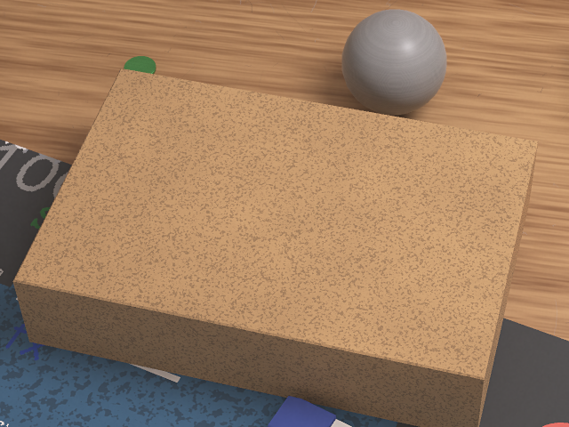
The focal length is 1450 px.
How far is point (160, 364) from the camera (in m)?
0.69
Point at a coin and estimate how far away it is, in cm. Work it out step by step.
Location: (140, 64)
Edge pixels: (126, 61), (156, 66)
Size in the image = √((156 - 126)² + (66 - 61)²) = 30 px
Physical size ≈ 1.8 cm
Depth = focal length × physical size / size in the image = 1450 × 1.8 / 30 = 87.0 cm
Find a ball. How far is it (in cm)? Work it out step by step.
Location: (394, 61)
Edge pixels: (342, 61), (446, 61)
Size in the image = 446 - 342 = 104 px
Physical size ≈ 5.5 cm
Depth = focal length × physical size / size in the image = 1450 × 5.5 / 104 = 76.7 cm
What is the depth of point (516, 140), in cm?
71.6
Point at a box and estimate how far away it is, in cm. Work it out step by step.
Location: (284, 248)
Edge pixels: (58, 192), (509, 290)
Size in the image = √((509 - 58)² + (290 - 192)²) = 462 px
Physical size ≈ 22.0 cm
Depth = focal length × physical size / size in the image = 1450 × 22.0 / 462 = 69.0 cm
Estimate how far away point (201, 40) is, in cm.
84.4
